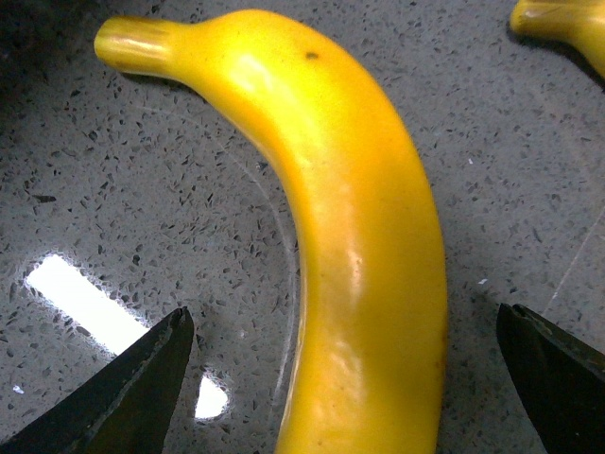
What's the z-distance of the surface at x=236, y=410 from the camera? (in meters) 0.115
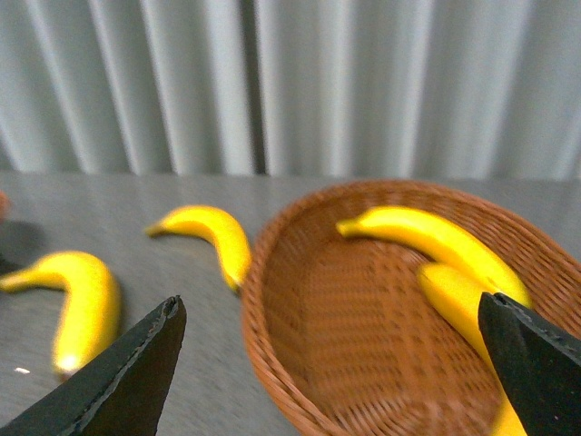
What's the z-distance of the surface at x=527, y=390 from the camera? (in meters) 0.082
